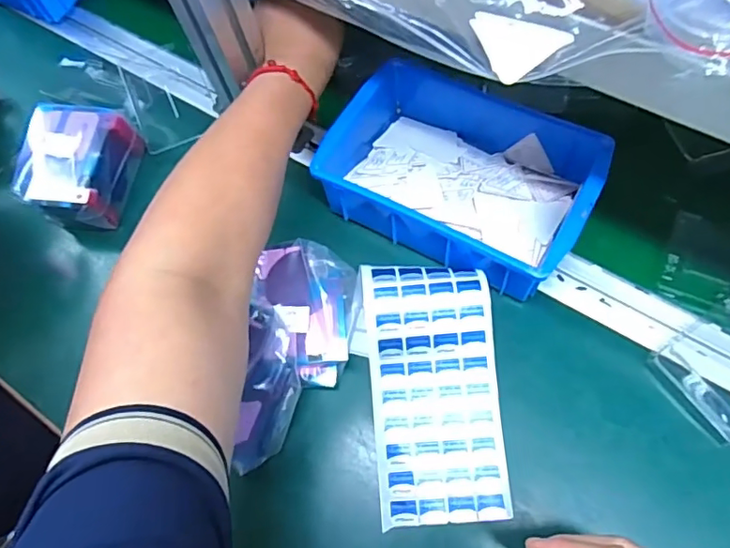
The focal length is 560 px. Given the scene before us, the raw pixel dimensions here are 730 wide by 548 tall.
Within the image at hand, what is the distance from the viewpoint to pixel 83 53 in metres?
0.596

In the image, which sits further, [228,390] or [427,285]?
[427,285]

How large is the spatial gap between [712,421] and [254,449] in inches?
12.41

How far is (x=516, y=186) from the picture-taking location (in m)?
0.461

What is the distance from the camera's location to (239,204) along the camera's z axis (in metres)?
0.349

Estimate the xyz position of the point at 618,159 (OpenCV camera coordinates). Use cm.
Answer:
(22.3, -10.0, 49.0)

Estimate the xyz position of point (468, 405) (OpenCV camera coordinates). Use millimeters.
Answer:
(75, 95, 401)

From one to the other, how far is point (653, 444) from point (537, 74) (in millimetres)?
278

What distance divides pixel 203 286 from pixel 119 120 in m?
0.260

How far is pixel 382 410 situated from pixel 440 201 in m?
0.171

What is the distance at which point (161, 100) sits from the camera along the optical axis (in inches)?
21.60

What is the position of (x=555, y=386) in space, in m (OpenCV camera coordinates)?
(0.139, 0.082, 0.408)

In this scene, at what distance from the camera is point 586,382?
40.8cm

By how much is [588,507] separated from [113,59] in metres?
0.598

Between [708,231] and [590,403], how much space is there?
0.176m

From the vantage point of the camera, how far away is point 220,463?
0.262 metres

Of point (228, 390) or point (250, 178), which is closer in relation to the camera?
point (228, 390)

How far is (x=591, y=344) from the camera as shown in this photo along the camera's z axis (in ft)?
1.375

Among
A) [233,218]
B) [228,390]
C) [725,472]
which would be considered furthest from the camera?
[725,472]

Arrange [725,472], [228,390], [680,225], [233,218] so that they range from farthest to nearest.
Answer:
[680,225] > [725,472] > [233,218] > [228,390]

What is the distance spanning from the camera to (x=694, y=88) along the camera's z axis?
27.4 centimetres

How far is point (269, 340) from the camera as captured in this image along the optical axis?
399 mm
